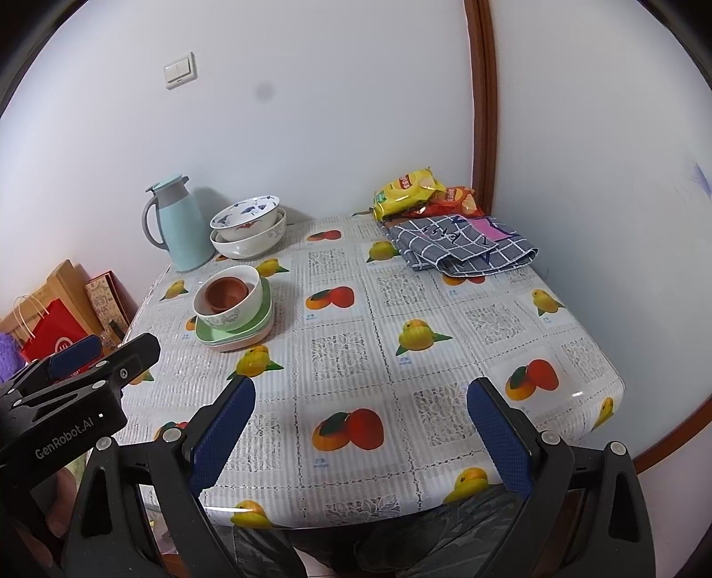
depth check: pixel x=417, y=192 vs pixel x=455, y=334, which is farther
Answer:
pixel x=417, y=192
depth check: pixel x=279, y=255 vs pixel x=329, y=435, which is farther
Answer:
pixel x=279, y=255
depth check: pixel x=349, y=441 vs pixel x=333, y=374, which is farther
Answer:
pixel x=333, y=374
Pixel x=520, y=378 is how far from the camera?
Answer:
0.310 metres
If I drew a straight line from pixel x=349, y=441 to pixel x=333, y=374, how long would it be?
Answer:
0.096 metres
